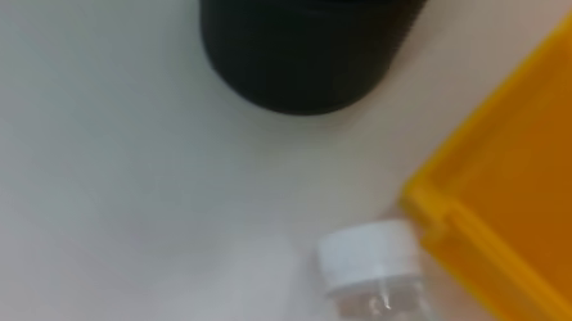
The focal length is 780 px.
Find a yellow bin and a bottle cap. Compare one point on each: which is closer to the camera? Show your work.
Yellow bin: pixel (523, 203), depth ≈ 28.4 cm
Bottle cap: pixel (363, 254), depth ≈ 23.6 cm
Depths: 23.6 < 28.4
Closer: bottle cap
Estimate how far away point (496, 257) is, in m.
0.219
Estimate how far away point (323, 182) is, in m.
0.286
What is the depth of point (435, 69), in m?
0.305
